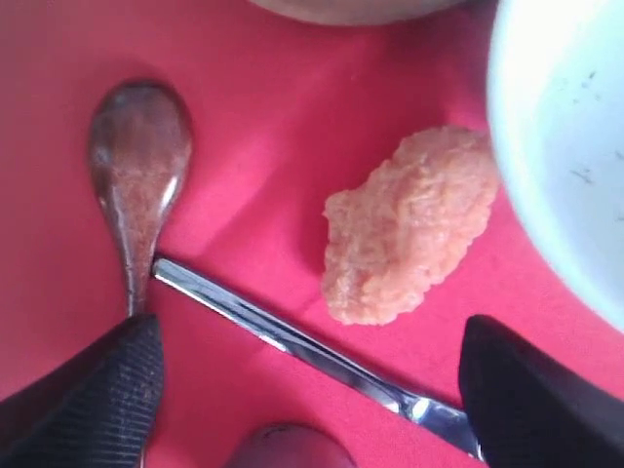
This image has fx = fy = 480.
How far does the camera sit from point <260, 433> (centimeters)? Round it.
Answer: The camera is 18 cm from point <260, 433>.
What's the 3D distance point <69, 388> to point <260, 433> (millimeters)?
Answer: 119 mm
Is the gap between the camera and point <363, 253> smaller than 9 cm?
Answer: No
